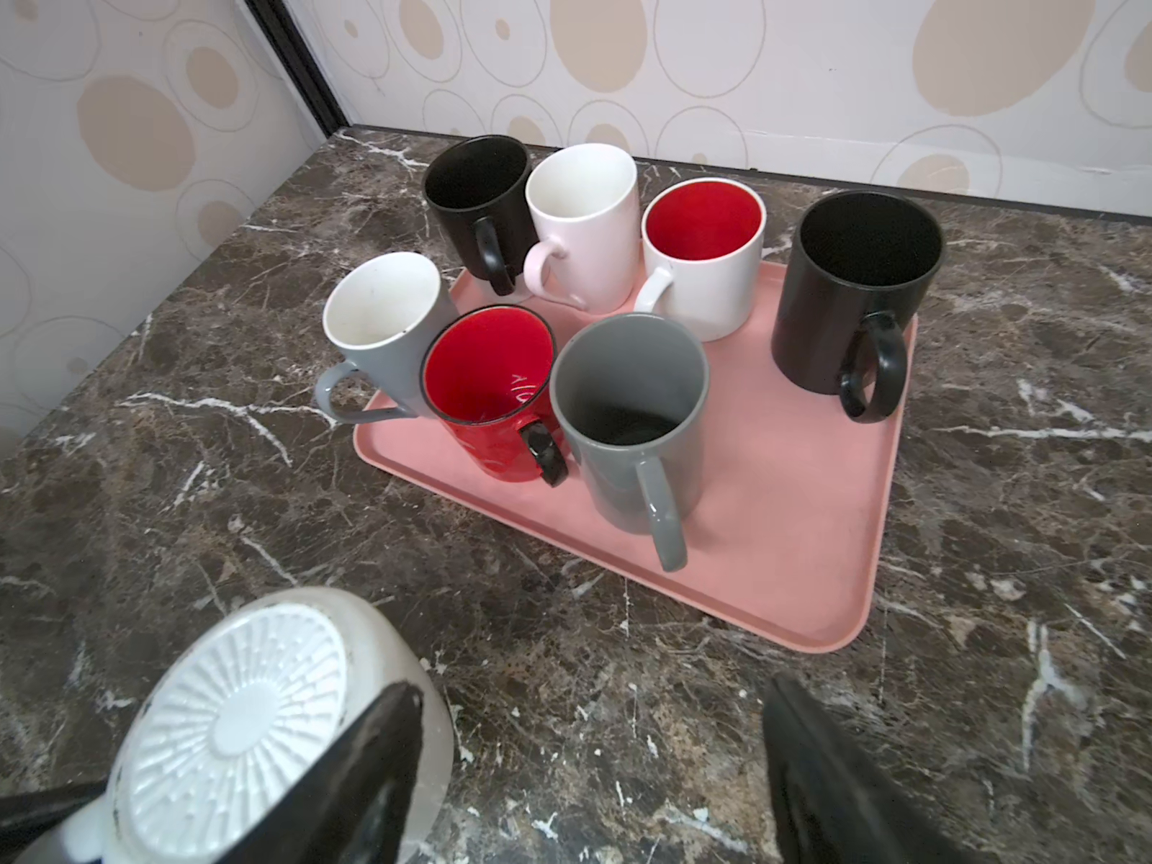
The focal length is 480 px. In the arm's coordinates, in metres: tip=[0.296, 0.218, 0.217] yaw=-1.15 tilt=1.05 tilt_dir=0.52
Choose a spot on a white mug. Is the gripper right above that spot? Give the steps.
White mug: pixel (703, 223)
Going straight down, the gripper lands at: (652, 746)
Gap right in the picture ≈ 0.063 m
Gap up in the picture ≈ 0.318 m
Picture right, in the arm's axes = (cos(yaw), sin(yaw)) = (cos(-1.15), sin(-1.15)) = (0.408, -0.913)
Picture up, in the arm's axes = (-sin(yaw), cos(yaw)) = (0.913, 0.408)
Move = gap right * picture right + gap up * picture up = 0.063 * (0.408, -0.913) + 0.318 * (0.913, 0.408) = (0.316, 0.072) m
Target = tip + move = (0.296, 0.218) + (0.316, 0.072) = (0.612, 0.290) m
Distance to move = sqrt(0.316^2 + 0.072^2) = 0.324 m
Lined up (within 0.02 m)? 0.324 >= 0.02, so no
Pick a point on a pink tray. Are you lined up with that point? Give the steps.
Pink tray: pixel (785, 523)
Going straight down, the gripper lands at: (652, 746)
Gap right in the picture ≈ 0.092 m
Gap up in the picture ≈ 0.112 m
Picture right, in the arm's axes = (cos(yaw), sin(yaw)) = (cos(-1.15), sin(-1.15)) = (0.408, -0.913)
Picture up, in the arm's axes = (-sin(yaw), cos(yaw)) = (0.913, 0.408)
Move = gap right * picture right + gap up * picture up = 0.092 * (0.408, -0.913) + 0.112 * (0.913, 0.408) = (0.140, -0.038) m
Target = tip + move = (0.296, 0.218) + (0.140, -0.038) = (0.436, 0.180) m
Distance to move = sqrt(0.140^2 + (-0.038)^2) = 0.145 m
Lined up (within 0.02 m)? 0.145 >= 0.02, so no
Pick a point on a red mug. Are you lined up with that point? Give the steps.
Red mug: pixel (487, 364)
Going straight down, the gripper lands at: (652, 746)
Gap right in the picture ≈ -0.100 m
Gap up in the picture ≈ 0.216 m
Picture right, in the arm's axes = (cos(yaw), sin(yaw)) = (cos(-1.15), sin(-1.15)) = (0.408, -0.913)
Picture up, in the arm's axes = (-sin(yaw), cos(yaw)) = (0.913, 0.408)
Move = gap right * picture right + gap up * picture up = -0.100 * (0.408, -0.913) + 0.216 * (0.913, 0.408) = (0.156, 0.179) m
Target = tip + move = (0.296, 0.218) + (0.156, 0.179) = (0.452, 0.397) m
Distance to move = sqrt(0.156^2 + 0.179^2) = 0.237 m
Lined up (within 0.02 m)? 0.237 >= 0.02, so no
